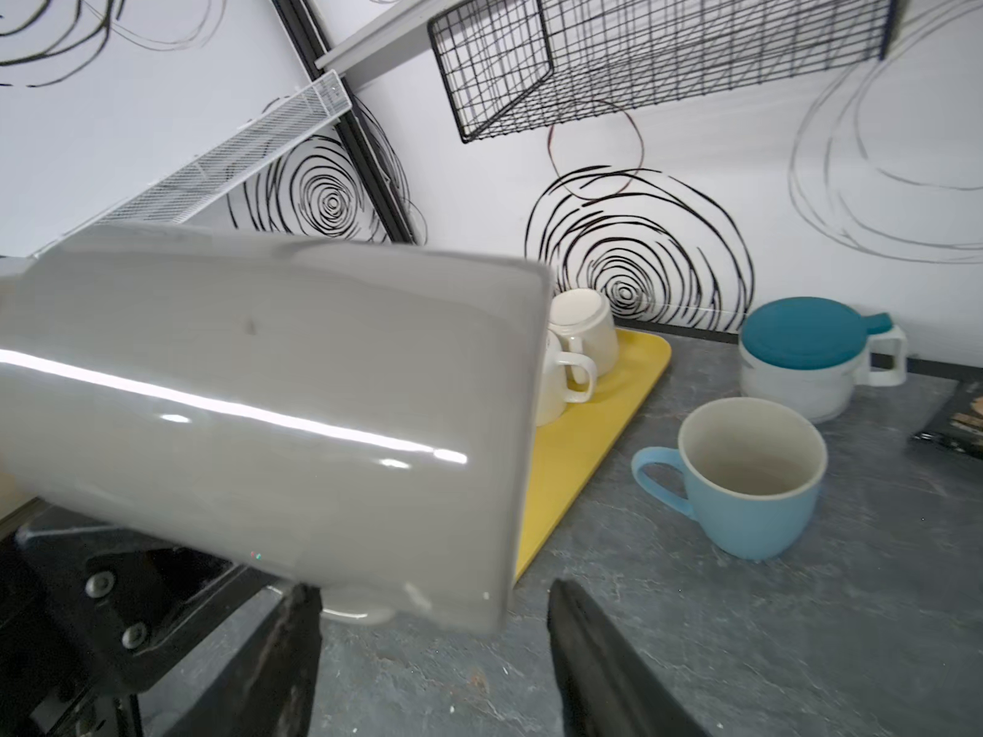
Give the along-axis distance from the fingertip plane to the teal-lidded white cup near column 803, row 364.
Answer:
Something like 241 millimeters.
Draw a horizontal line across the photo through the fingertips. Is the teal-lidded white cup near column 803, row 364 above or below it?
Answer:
The teal-lidded white cup near column 803, row 364 appears above the fingertips in the photo.
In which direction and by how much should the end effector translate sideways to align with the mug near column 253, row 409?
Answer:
32 millimeters left or so.
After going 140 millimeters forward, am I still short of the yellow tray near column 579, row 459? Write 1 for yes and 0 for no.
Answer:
1
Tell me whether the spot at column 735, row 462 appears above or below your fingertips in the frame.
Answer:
The spot at column 735, row 462 appears above the fingertips in the frame.
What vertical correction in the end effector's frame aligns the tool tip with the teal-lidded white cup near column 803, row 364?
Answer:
Move the gripper 65 millimeters down.
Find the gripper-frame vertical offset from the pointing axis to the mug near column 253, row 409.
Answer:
Looks like 47 millimeters up.
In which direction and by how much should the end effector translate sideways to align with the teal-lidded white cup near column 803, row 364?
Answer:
Best guess: 311 millimeters right.
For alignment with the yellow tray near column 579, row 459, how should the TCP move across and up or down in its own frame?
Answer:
It's 163 millimeters right and 202 millimeters down in the gripper's frame.
